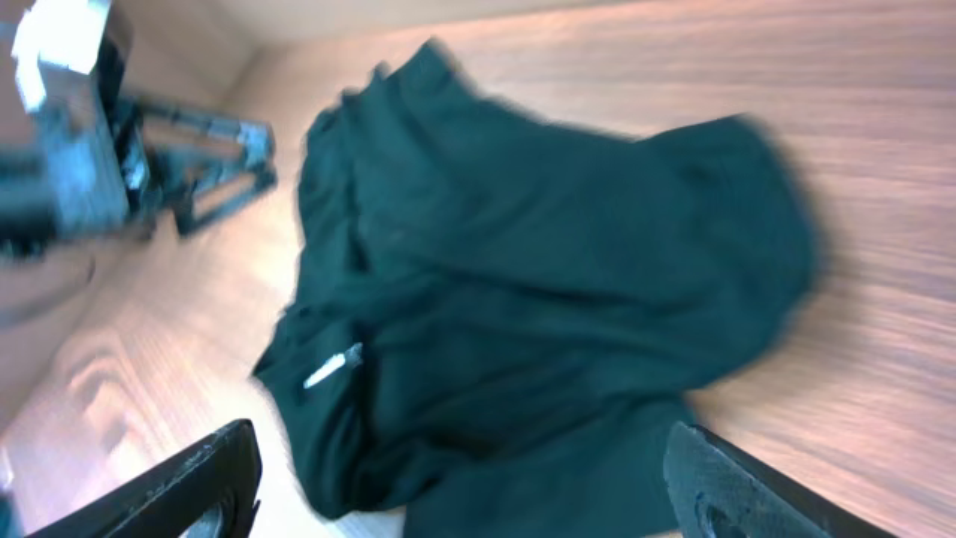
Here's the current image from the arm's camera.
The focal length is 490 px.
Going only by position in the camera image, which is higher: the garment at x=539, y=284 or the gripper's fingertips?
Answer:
The garment at x=539, y=284.
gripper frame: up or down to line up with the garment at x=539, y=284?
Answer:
Down.
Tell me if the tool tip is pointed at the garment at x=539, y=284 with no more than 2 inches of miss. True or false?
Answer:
False.
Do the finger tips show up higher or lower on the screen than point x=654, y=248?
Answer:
Lower.
